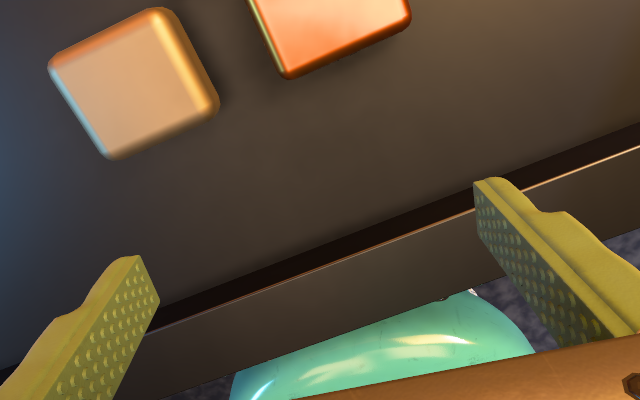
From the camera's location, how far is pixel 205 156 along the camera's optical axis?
11.92 inches

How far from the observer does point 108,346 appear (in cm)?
12.3

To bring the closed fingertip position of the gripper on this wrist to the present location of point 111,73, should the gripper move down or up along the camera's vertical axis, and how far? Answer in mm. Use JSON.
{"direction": "up", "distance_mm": 84}

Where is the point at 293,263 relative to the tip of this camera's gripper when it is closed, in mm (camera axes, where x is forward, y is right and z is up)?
(172, -15, -31)

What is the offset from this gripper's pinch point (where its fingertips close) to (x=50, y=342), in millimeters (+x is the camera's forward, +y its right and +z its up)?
(-38, -64, -21)

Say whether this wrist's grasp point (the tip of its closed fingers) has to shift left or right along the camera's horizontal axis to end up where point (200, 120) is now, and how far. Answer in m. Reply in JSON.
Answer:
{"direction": "left", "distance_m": 0.066}

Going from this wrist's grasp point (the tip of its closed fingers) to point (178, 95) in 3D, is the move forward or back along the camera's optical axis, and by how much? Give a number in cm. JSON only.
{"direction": "forward", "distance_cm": 10.3}

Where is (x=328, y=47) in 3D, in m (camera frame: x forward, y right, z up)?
(0.248, 0.005, 0.083)

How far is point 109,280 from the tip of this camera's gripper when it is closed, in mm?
62

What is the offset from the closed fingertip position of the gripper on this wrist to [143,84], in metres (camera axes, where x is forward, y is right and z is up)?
(0.100, -0.094, 0.079)

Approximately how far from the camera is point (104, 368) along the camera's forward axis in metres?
0.119

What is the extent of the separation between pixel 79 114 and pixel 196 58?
0.074 meters

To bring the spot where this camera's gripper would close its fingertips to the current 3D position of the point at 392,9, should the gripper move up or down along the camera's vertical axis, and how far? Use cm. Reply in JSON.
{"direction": "up", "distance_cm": 11.6}

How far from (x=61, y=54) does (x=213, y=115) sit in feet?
0.283

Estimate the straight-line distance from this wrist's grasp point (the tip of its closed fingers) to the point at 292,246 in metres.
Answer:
0.182

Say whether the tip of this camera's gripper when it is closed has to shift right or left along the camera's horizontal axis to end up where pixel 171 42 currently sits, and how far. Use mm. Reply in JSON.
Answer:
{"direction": "left", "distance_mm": 76}

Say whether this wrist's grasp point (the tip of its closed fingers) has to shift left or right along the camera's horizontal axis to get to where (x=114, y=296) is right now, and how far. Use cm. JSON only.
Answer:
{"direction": "left", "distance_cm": 5.6}

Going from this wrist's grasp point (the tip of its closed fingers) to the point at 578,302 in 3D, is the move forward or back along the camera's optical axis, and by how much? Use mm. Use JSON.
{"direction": "back", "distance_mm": 64}

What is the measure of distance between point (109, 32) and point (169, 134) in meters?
0.061

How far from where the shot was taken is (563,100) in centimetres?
29.4
